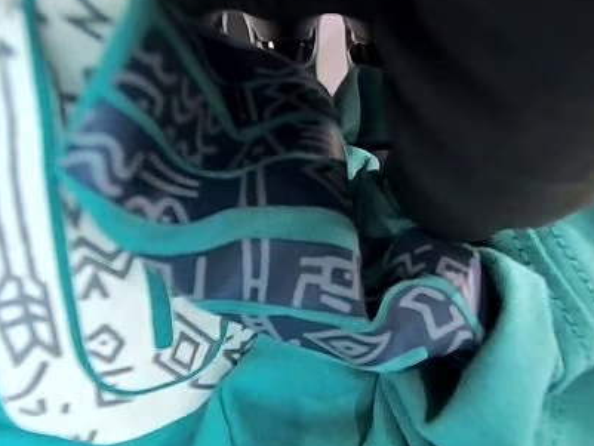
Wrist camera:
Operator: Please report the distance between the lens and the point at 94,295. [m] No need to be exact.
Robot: 0.09 m
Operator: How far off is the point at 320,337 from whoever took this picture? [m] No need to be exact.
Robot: 0.08 m
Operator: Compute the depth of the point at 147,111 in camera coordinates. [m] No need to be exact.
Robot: 0.08 m
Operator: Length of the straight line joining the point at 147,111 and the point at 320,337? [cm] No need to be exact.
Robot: 5 cm
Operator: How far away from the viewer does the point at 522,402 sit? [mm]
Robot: 73 mm
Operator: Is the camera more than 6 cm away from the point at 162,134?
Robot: yes
